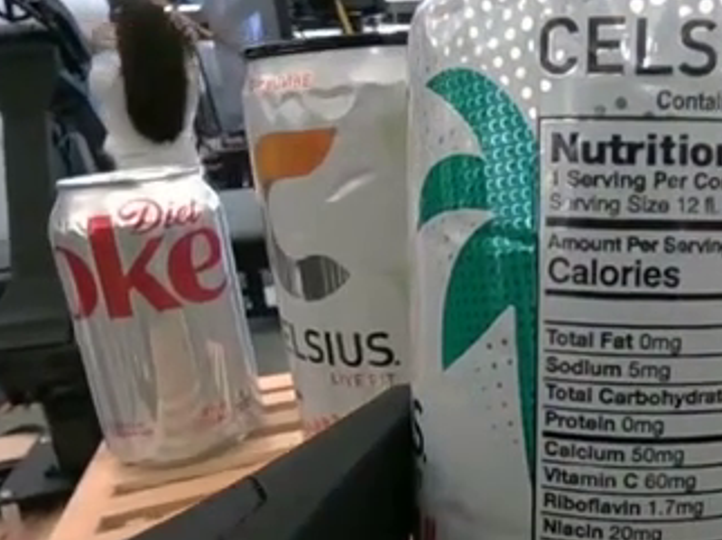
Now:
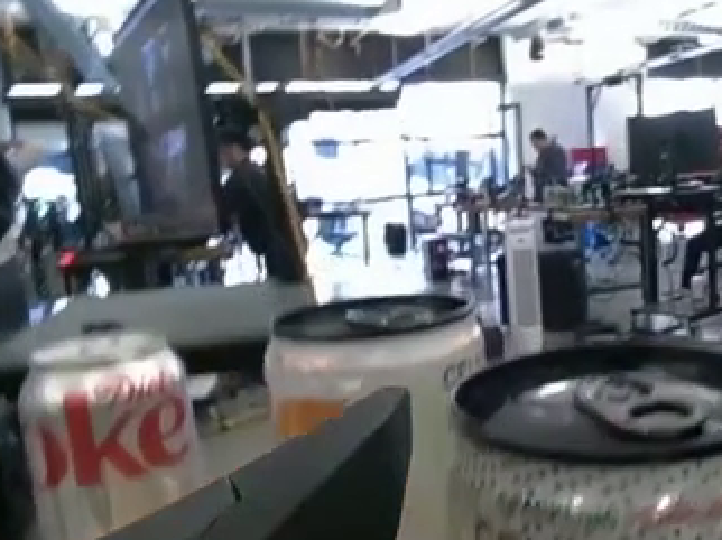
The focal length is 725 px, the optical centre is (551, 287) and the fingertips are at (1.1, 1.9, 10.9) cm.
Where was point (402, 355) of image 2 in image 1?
[395, 61]
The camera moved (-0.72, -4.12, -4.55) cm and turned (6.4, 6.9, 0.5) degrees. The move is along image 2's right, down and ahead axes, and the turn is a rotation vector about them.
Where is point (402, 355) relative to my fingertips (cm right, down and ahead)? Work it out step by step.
Match in image 1: (395, 61)
Lens distortion: small
Without the rotation = (395, 61) rotated by (-6.4, -6.9, -0.5) degrees = (305, 143)
Parallax in y = 143 − 355 = -212 px
Pixels from centre = 143 − 287 = -144 px
Depth = (focal length × move down − pixels from centre × move ahead) / parallax = (725 × (-4.12) − (-144) × (-4.55)) / (-212) = (-2987 − 655.2) / (-212) = -3642.2 / (-212) = 17.2 cm
Right of the camera = (x − centre x) × depth / focal length = (402 − 551) × 17.2 / 725 = -3.5 cm
Down from the camera = (y − centre y) × depth / focal length = (355 − 287) × 17.2 / 725 = 1.6 cm
From the fingertips = (right, down, depth) − fingertips = (-3.5, 1.6, 17.2) − (1.1, 1.9, 10.9) = (-4.6, -0.3, 6.3) cm
Would the fingertips close on that exact spot? no
